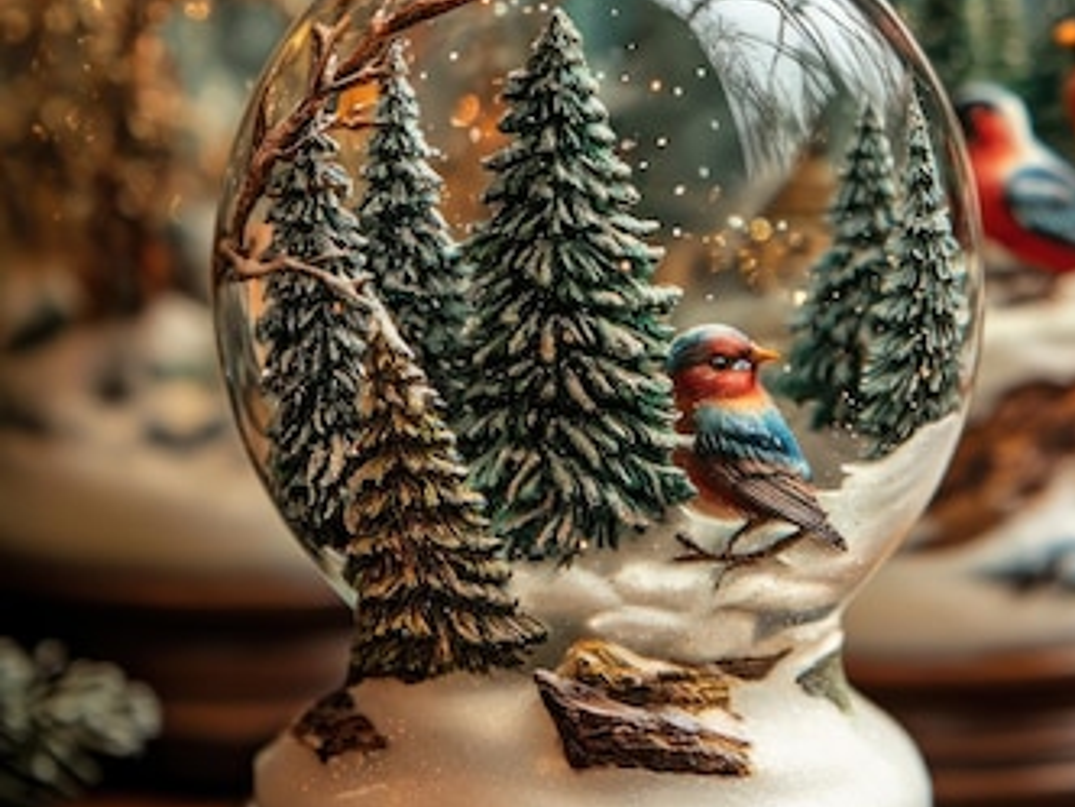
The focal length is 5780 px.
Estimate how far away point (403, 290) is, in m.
0.67
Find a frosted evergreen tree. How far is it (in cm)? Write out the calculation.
Location: (568, 325)
Endpoints: (555, 14), (574, 552)
Apparent size = √((574 - 555)² + (552 - 14)²) = 538 px
Actual size ≈ 6.2 cm
Distance from the camera = focal length · actual size / apparent size = 5780 · 6.2 / 538 = 66.6 cm
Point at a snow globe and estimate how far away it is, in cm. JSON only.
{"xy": [600, 510], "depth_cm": 66.5}
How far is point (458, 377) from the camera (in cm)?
66.6
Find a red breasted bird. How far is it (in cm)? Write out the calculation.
Location: (743, 439)
Endpoints: (691, 332), (788, 542)
Apparent size = √((788 - 691)² + (542 - 332)²) = 231 px
Actual size ≈ 2.7 cm
Distance from the camera = focal length · actual size / apparent size = 5780 · 2.7 / 231 = 67.6 cm
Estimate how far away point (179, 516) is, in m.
0.81
